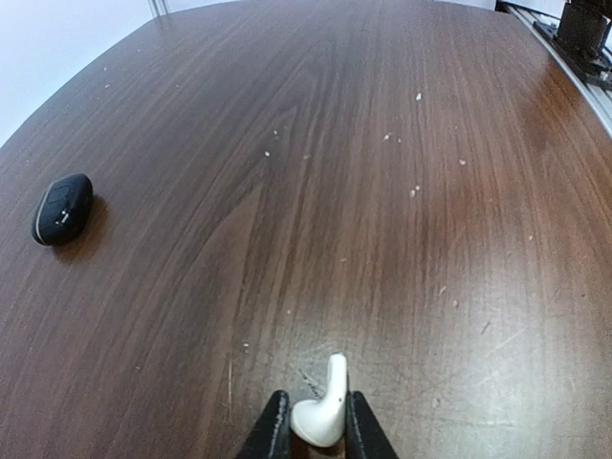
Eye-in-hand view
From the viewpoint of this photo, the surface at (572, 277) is 12.6cm away.
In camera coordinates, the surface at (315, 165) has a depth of 18.3cm.
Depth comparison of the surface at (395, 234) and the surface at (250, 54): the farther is the surface at (250, 54).
